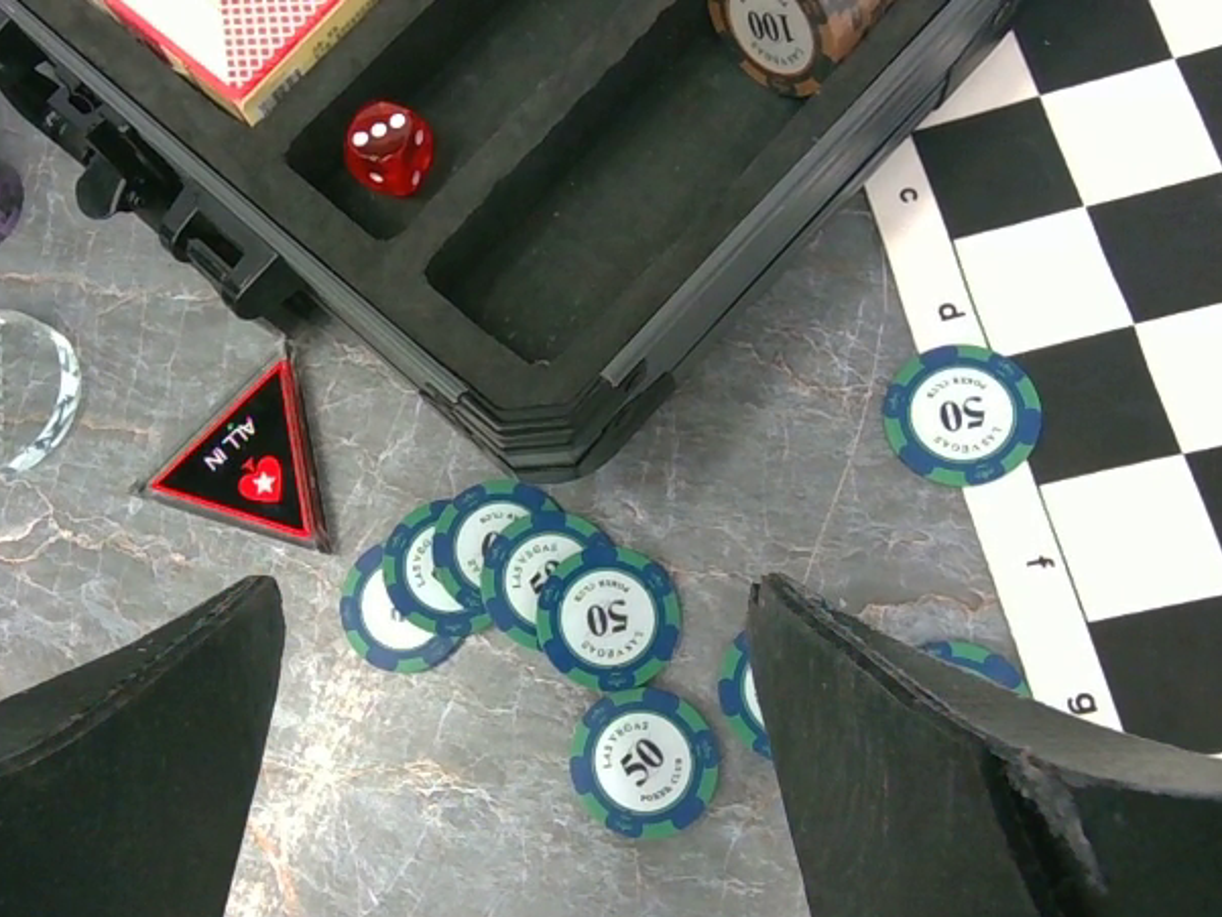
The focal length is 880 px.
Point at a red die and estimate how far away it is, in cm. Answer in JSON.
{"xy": [385, 151], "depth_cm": 22.6}
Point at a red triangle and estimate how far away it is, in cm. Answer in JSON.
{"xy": [242, 476], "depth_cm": 27.3}
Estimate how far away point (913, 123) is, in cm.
23.8
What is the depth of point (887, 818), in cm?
9.3
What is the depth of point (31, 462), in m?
0.294
